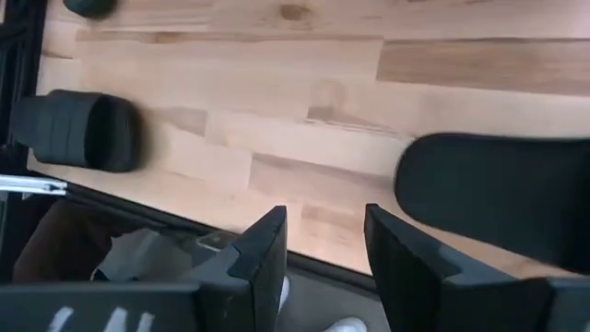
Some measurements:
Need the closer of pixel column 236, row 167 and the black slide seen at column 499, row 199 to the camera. That's the black slide seen at column 499, row 199.
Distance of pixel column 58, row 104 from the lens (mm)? 375 mm from the camera.
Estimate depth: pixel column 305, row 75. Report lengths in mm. 314 mm, roughly.
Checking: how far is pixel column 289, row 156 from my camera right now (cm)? Roughly 31.9 cm from the viewpoint.
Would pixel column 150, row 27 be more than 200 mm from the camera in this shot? Yes
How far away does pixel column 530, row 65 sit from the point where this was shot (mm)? 242 mm, roughly.
